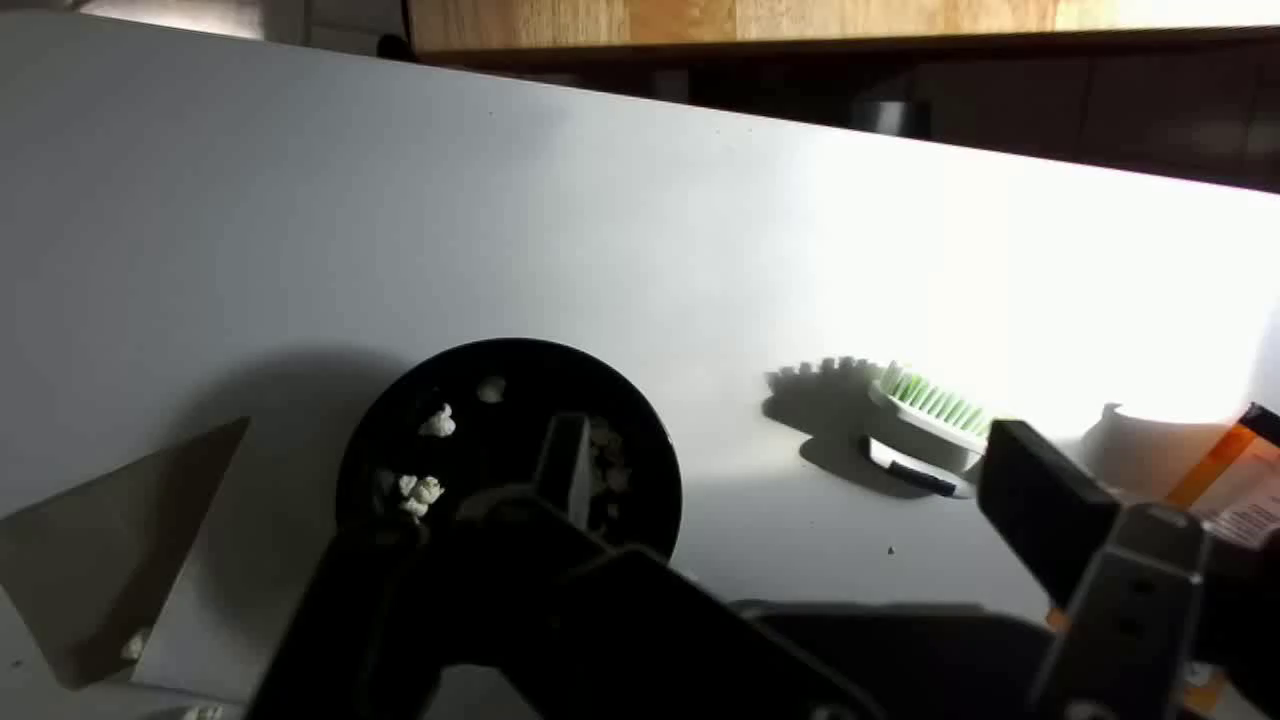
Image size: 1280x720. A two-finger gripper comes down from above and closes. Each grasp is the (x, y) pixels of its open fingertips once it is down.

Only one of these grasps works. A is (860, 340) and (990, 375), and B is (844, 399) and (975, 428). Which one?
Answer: B

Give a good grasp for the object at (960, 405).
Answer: [[845, 424], [975, 430]]

